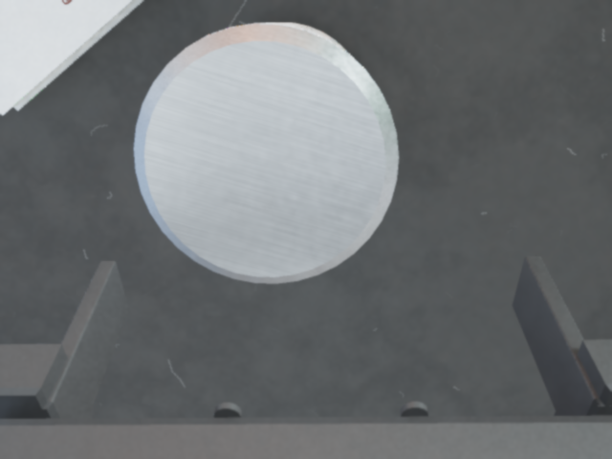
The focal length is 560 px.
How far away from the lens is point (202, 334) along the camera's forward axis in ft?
0.981

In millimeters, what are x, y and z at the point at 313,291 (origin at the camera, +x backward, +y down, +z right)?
(-289, 32, 4)

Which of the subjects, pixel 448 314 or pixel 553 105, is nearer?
pixel 553 105

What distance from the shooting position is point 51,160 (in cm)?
26.8

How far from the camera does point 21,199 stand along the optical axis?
27.5 centimetres

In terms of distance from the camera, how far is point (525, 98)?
254mm

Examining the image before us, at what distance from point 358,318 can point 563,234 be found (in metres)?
0.110

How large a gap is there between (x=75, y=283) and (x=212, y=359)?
0.082 meters

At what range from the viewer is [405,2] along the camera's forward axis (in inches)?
9.48

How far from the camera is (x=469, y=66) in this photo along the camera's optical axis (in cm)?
24.9

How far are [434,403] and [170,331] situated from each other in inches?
5.89

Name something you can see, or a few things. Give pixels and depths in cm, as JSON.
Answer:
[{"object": "can", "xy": [266, 152], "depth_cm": 15.3}]

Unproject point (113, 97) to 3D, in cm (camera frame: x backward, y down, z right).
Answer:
(-25.7, -6.0, -8.8)

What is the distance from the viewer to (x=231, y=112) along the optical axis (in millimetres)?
149

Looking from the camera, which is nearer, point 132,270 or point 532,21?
point 532,21

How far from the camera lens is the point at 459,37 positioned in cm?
24.5

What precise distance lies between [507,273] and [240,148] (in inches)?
7.20
